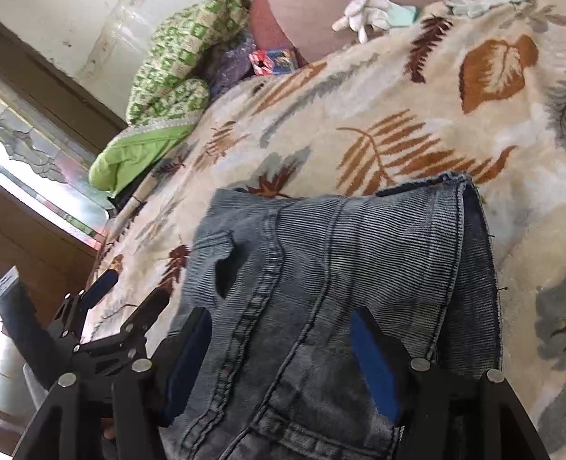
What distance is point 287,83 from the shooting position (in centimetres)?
49.0

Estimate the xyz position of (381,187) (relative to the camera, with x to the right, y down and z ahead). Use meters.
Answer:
(0.080, -0.035, 0.211)

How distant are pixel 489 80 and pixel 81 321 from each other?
482mm

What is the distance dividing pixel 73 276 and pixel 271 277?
3.513ft

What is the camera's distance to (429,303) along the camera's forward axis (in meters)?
0.108

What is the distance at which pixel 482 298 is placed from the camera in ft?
0.322

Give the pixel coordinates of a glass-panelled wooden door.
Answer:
[6,137]

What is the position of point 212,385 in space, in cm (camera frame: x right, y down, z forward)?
(-4.0, 8.9, 13.5)

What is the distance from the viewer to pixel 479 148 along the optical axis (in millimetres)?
166

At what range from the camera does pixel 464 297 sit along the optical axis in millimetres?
105

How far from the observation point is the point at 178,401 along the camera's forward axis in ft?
0.214

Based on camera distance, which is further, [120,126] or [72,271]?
[120,126]

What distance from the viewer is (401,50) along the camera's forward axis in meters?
0.299

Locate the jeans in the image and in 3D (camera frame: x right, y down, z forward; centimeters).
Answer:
(318, 280), at (1.9, 2.7, 14.6)

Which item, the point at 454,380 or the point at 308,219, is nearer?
the point at 454,380

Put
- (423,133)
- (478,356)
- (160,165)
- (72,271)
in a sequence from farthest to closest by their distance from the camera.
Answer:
(72,271) → (160,165) → (423,133) → (478,356)

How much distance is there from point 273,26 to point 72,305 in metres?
0.621

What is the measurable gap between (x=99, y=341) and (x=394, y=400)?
21.2cm

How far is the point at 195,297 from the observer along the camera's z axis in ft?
0.681
